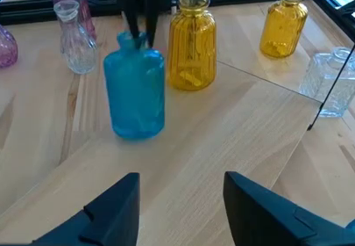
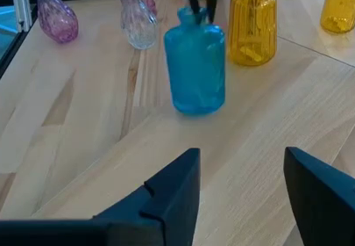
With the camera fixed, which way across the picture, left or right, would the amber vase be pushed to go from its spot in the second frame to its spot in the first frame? left
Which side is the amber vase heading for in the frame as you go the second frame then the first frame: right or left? left
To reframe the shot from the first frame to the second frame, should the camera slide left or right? left
